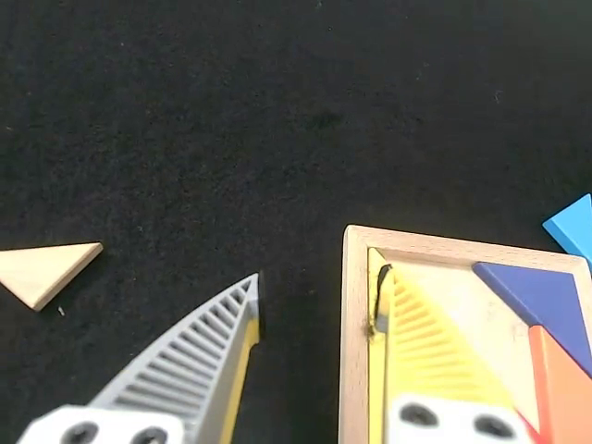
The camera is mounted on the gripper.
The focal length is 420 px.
Q1. the spot at (565, 126) further from lens than the spot at (366, 354)
Answer in JSON.
A1. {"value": true}

Q2. what depth is the spot at (489, 212) at
Report lengths in inches. Answer in JSON.
A2. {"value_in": 8.5}

Q3. How far from the camera would you say the spot at (129, 166) is? Report lengths in inches. Answer in JSON.
A3. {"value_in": 8.0}

Q4. From the camera, how far is the spot at (398, 203)? Report lengths in inches. Answer in JSON.
A4. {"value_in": 8.4}

Q5. What's the range from the camera to the spot at (187, 341)? Report lengths in inches. Answer in JSON.
A5. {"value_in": 3.8}

Q6. Find the distance between the spot at (86, 323) and the spot at (187, 341). Report lengths in inches. Answer in JSON.
A6. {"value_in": 3.9}

Q7. What's the z-distance of the spot at (86, 323) from the camera? Report lengths in inches. Answer in JSON.
A7. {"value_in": 6.8}

